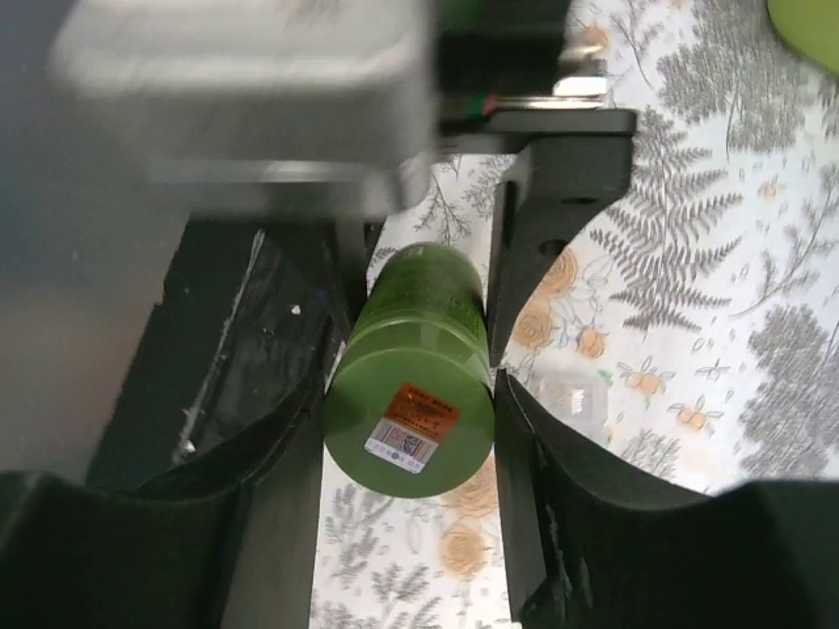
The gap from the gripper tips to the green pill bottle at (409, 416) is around 1.0 centimetres.
